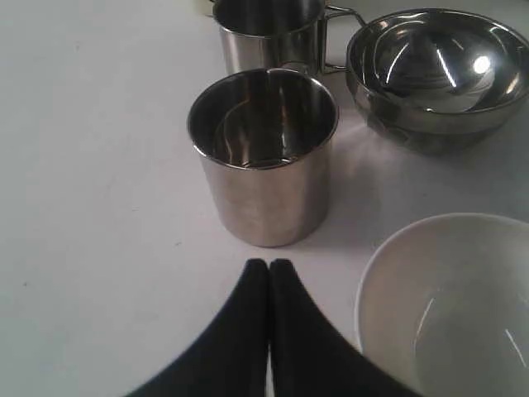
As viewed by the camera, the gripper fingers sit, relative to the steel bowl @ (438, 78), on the left.
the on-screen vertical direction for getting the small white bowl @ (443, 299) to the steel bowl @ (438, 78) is up
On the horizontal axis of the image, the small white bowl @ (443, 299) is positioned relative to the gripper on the right.
